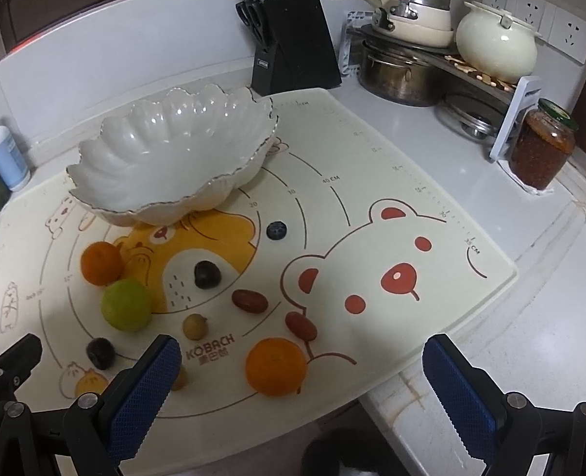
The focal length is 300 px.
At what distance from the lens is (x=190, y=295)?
0.27 metres

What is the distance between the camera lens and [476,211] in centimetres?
34.8

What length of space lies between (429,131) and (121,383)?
21.90 inches

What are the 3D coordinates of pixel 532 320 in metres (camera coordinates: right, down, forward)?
(0.266, 0.089, 0.244)

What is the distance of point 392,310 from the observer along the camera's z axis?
0.26m

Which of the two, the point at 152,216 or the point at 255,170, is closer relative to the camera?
the point at 152,216

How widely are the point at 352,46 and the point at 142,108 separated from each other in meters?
0.46

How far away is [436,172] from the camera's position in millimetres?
396

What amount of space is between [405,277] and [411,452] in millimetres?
168

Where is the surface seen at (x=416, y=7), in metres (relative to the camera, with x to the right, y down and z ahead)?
(0.221, -0.429, 0.394)

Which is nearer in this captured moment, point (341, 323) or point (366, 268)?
point (341, 323)

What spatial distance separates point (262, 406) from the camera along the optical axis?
0.675ft

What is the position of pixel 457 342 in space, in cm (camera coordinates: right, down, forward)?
(15.3, 9.6, 23.7)

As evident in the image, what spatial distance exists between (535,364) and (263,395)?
0.27 meters

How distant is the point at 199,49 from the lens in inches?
19.04

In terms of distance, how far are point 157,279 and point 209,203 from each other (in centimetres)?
9.4

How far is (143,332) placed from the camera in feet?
0.80

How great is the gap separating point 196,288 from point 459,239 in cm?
29.5

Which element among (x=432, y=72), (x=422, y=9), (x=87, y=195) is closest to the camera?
(x=87, y=195)

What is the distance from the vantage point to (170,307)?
26.0cm

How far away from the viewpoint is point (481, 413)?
5.8 centimetres

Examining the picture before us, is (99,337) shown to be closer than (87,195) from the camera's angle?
Yes

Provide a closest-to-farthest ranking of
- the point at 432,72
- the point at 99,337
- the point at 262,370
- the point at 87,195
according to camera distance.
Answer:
the point at 262,370 < the point at 99,337 < the point at 87,195 < the point at 432,72
